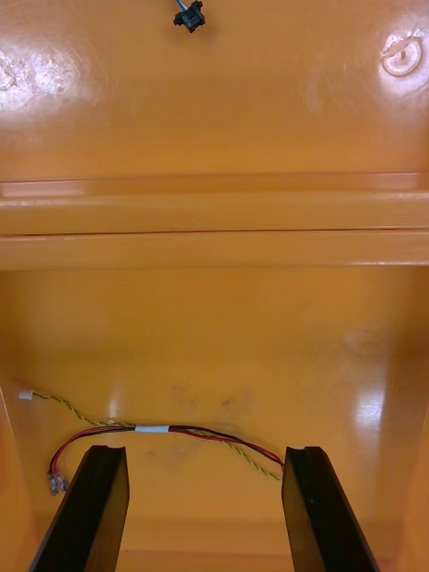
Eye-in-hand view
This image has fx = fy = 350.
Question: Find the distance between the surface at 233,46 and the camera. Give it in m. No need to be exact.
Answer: 0.17 metres

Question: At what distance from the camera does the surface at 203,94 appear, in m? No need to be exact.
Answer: 0.18 metres

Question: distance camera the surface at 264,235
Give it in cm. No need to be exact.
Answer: 14 centimetres

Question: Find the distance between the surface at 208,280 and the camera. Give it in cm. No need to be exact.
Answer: 22 centimetres

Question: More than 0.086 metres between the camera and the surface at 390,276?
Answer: yes

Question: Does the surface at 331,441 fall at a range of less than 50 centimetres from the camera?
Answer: yes

